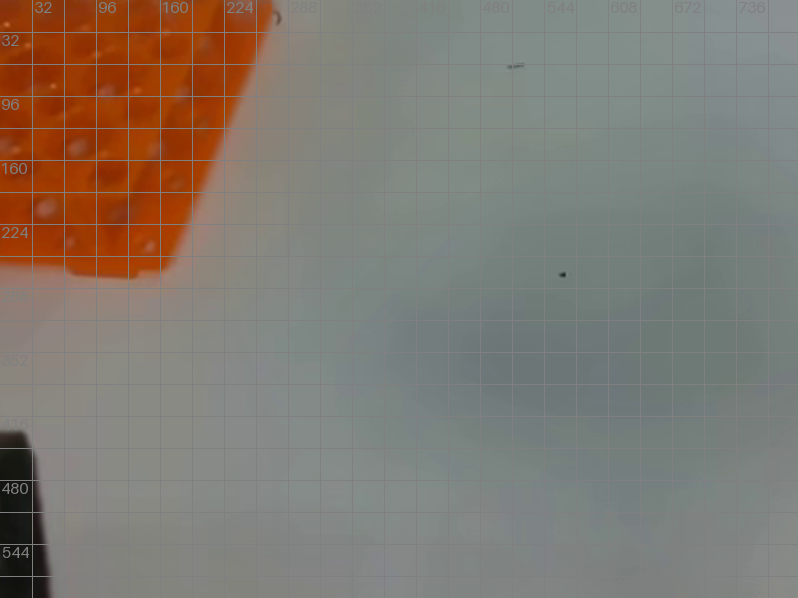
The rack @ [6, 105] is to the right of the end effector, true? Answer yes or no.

no

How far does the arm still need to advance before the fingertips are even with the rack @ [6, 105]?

Close to 37.4 cm.

